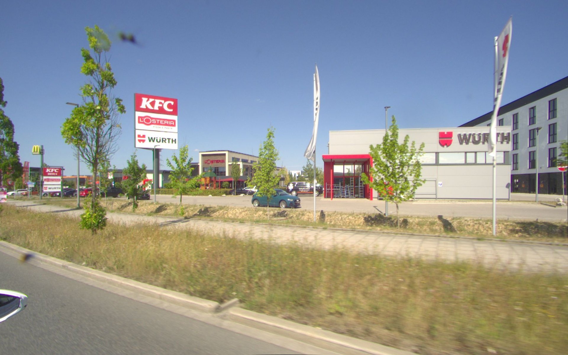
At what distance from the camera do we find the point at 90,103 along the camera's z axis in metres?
7.62

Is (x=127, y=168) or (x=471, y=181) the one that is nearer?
(x=127, y=168)

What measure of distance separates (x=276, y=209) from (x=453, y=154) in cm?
1837

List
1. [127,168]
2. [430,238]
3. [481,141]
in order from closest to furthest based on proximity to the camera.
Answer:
1. [430,238]
2. [127,168]
3. [481,141]

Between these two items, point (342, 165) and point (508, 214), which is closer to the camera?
point (508, 214)

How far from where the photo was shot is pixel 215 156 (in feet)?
230

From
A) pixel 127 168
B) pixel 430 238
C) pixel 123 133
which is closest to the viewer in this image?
pixel 430 238

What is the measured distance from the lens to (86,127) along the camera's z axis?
27.0 ft

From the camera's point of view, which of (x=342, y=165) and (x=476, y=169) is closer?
(x=476, y=169)

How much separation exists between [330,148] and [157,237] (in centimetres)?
2418

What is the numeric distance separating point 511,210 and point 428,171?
9.63m

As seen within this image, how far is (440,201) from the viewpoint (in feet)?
83.5

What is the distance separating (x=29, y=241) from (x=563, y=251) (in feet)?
40.7

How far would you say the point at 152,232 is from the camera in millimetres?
8364

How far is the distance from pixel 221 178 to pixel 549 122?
186 feet

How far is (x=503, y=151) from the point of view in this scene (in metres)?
26.7

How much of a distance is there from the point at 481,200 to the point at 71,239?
102 feet

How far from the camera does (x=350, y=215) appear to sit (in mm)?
17281

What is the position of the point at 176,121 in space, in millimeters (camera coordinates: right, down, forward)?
(-23040, -12583, 61901)

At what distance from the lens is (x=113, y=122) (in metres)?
8.22

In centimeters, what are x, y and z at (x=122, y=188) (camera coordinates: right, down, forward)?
(-1323, 41, 2381)

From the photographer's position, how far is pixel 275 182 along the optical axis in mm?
16192

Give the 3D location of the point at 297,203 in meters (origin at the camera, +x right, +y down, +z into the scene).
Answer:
(1.00, 1.47, 21.87)
